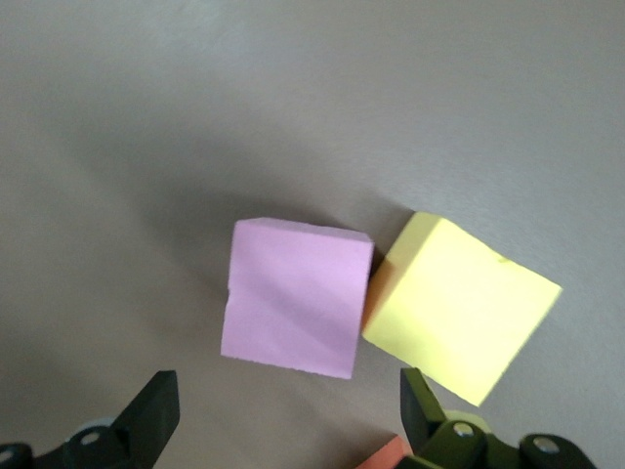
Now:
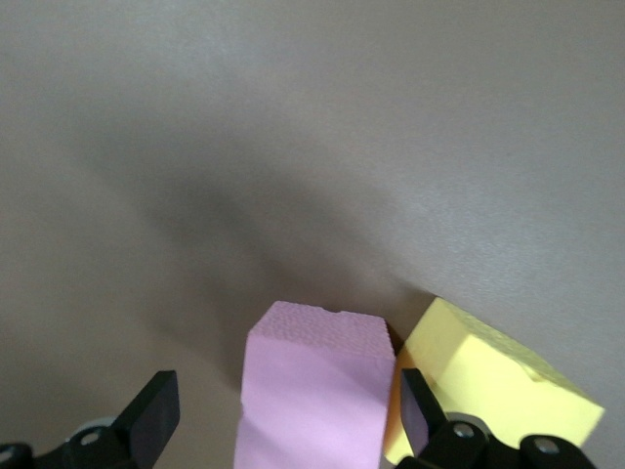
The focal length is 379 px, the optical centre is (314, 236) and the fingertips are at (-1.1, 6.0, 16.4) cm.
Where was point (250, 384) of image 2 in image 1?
[236, 264]
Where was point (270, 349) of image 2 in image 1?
[256, 234]
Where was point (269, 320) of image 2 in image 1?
[254, 220]
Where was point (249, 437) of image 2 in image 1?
[234, 313]
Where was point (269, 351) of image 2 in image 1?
[255, 236]
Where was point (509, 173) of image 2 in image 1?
[484, 95]
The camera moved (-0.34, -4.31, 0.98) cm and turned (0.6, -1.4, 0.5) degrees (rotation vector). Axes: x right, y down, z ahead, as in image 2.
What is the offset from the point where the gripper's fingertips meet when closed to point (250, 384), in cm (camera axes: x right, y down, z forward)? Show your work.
Match in image 1: (236, 264)
Lens distortion: small
With the camera's turn undone = (236, 264) rotated by (-0.6, 1.4, -0.5) degrees = (246, 268)
Parallax in y = 268 - 384 = -116 px
Pixels from centre = 268 - 236 = 32 px
Depth = (focal length · move down - pixels from centre · move ahead) / parallax = (379 · (-4.31) - 32 · 0.98) / (-116) = (-1633.49 - 31.36) / (-116) = -1664.85 / (-116) = 14.4 cm
Right of the camera = (x - centre x) · depth / focal length = (250 - 314) · 14.4 / 379 = -2.4 cm
Down from the camera = (y - centre y) · depth / focal length = (384 - 236) · 14.4 / 379 = 5.6 cm
From the fingertips = (right, down, depth) - fingertips = (-2.4, 5.6, 14.4) - (-1.1, 6.0, 16.4) = (-1.3, -0.4, -2.0) cm
Would the fingertips close on that exact spot? yes
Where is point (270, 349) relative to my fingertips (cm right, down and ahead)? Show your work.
Match in image 1: (256, 234)
Lens distortion: small
With the camera's turn undone = (256, 234) rotated by (-0.6, 1.4, -0.5) degrees = (265, 238)
Parallax in y = 238 - 349 = -111 px
Pixels from centre = 238 - 236 = 2 px
Depth = (focal length · move down - pixels from centre · move ahead) / parallax = (379 · (-4.31) - 2 · 0.98) / (-111) = (-1633.49 - 1.96) / (-111) = -1635.45 / (-111) = 14.7 cm
Right of the camera = (x - centre x) · depth / focal length = (270 - 314) · 14.7 / 379 = -1.7 cm
Down from the camera = (y - centre y) · depth / focal length = (349 - 236) · 14.7 / 379 = 4.4 cm
From the fingertips = (right, down, depth) - fingertips = (-1.7, 4.4, 14.7) - (-1.1, 6.0, 16.4) = (-0.6, -1.6, -1.7) cm
Would the fingertips close on that exact spot? maybe
